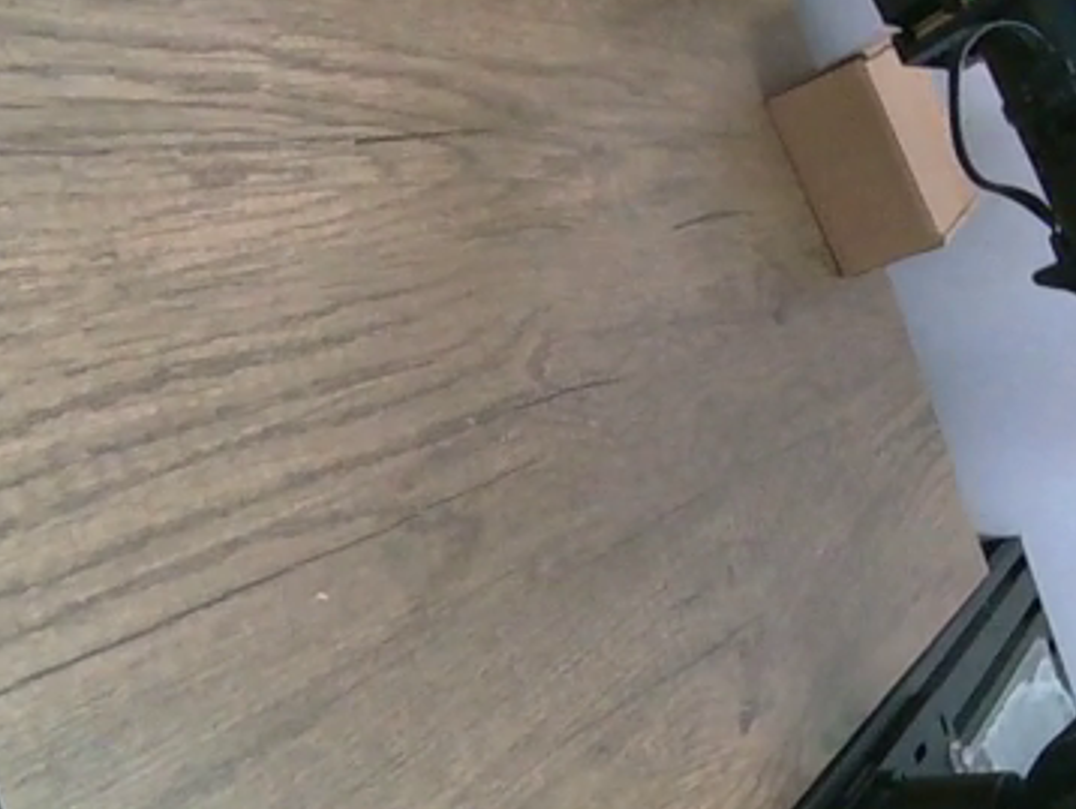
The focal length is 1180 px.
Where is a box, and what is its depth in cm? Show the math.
Pixel: (867, 130)
Opposite edges: (838, 64), (916, 250)
Apparent size = √((916 - 838)² + (250 - 64)²) = 202 px
True size ≈ 10.9 cm
Distance = focal length × true size / apparent size = 1180 × 10.9 / 202 = 63.7 cm
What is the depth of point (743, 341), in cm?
56.7
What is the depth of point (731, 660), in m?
0.486
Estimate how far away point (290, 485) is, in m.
0.338
